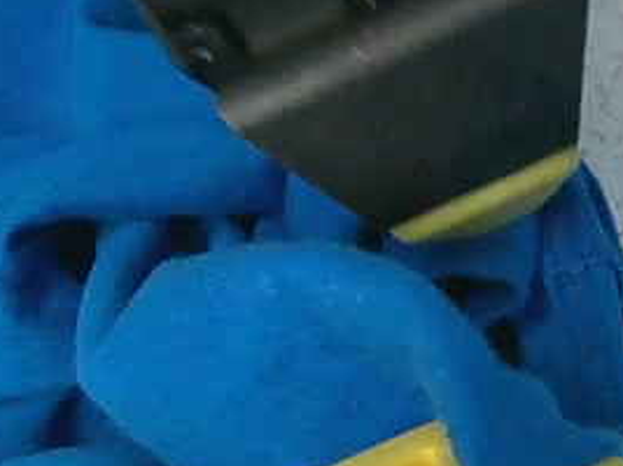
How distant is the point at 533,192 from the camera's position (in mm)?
156

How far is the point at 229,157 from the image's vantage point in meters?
0.20

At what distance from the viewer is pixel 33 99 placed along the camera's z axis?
26.8 cm

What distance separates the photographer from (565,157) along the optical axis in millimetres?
151

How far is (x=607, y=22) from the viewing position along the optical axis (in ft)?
1.21

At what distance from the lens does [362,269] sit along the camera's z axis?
96mm

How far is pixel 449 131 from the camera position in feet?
0.47

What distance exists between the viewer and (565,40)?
0.441 feet

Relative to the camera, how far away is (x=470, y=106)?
0.14 meters
